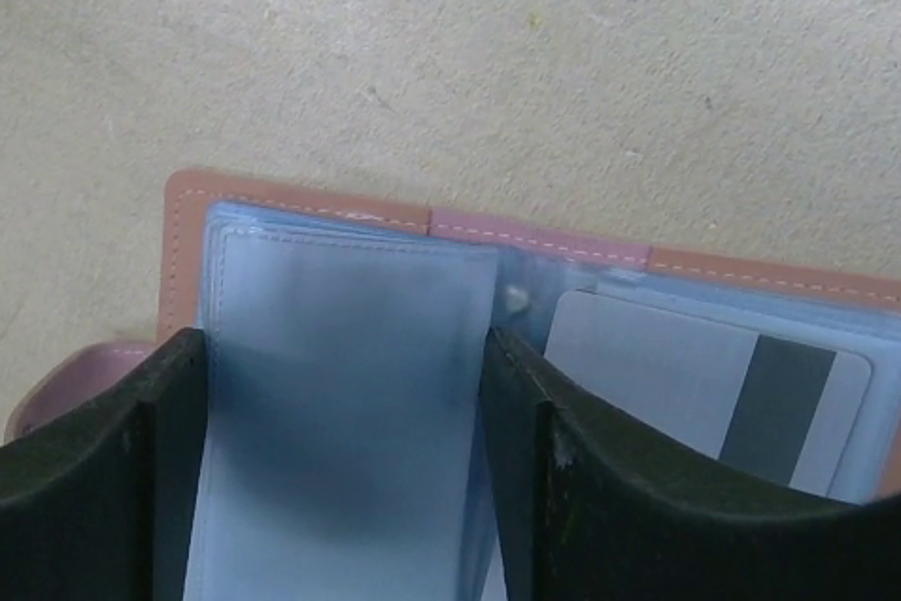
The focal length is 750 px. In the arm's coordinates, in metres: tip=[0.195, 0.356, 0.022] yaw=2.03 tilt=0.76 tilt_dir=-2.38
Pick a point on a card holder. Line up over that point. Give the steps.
Card holder: at (303, 205)
Going straight down, the gripper lands at: (346, 345)
Gap right in the image ~ -0.012 m
Gap up in the image ~ 0.027 m
Image right, in the arm's axes = (cos(yaw), sin(yaw)) = (cos(2.03), sin(2.03)) = (-0.443, 0.896)
Image up, in the arm's axes = (-sin(yaw), cos(yaw)) = (-0.896, -0.443)
Move = gap right * image right + gap up * image up = -0.012 * (-0.443, 0.896) + 0.027 * (-0.896, -0.443) = (-0.019, -0.023) m
New position = tip + move = (0.195, 0.356) + (-0.019, -0.023) = (0.176, 0.333) m
Length of the move = sqrt((-0.019)**2 + (-0.023)**2) = 0.030 m
Lined up before the move (within 0.02 m)? 0.030 >= 0.02, so no
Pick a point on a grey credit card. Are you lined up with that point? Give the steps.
Grey credit card: at (682, 382)
Going straight down, the gripper lands at: (346, 345)
Gap right in the image ~ 0.064 m
Gap up in the image ~ -0.004 m
Image right, in the arm's axes = (cos(yaw), sin(yaw)) = (cos(2.03), sin(2.03)) = (-0.443, 0.896)
Image up, in the arm's axes = (-sin(yaw), cos(yaw)) = (-0.896, -0.443)
Move = gap right * image right + gap up * image up = 0.064 * (-0.443, 0.896) + (-0.004) * (-0.896, -0.443) = (-0.025, 0.059) m
New position = tip + move = (0.195, 0.356) + (-0.025, 0.059) = (0.170, 0.415) m
Length of the move = sqrt((-0.025)**2 + 0.059**2) = 0.064 m
Lined up (within 0.02 m)? 0.064 >= 0.02, so no
